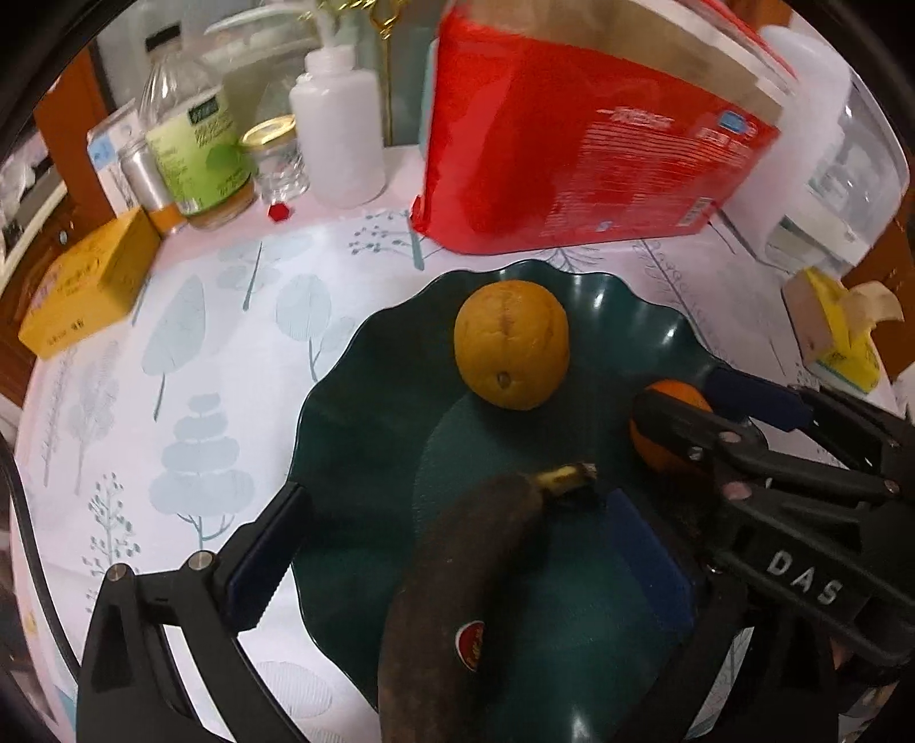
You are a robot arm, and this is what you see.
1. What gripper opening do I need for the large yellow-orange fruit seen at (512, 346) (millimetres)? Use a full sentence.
The width across the large yellow-orange fruit seen at (512, 346) works out to 48 mm.
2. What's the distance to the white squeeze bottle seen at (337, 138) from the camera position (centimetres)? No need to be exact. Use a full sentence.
In camera coordinates, the white squeeze bottle seen at (337, 138) has a depth of 18 cm.
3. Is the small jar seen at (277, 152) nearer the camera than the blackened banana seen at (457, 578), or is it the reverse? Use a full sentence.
Of the two, the small jar seen at (277, 152) and the blackened banana seen at (457, 578), the one nearest the camera is the blackened banana.
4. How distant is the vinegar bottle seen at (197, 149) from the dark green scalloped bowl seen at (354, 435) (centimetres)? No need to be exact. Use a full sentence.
The dark green scalloped bowl seen at (354, 435) and the vinegar bottle seen at (197, 149) are 24 cm apart.
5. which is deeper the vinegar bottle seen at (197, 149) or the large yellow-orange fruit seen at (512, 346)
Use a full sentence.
Between the vinegar bottle seen at (197, 149) and the large yellow-orange fruit seen at (512, 346), the greater distance from the camera belongs to the vinegar bottle.
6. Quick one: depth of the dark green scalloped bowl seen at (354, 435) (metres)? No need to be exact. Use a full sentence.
The distance from the camera to the dark green scalloped bowl seen at (354, 435) is 0.14 m.
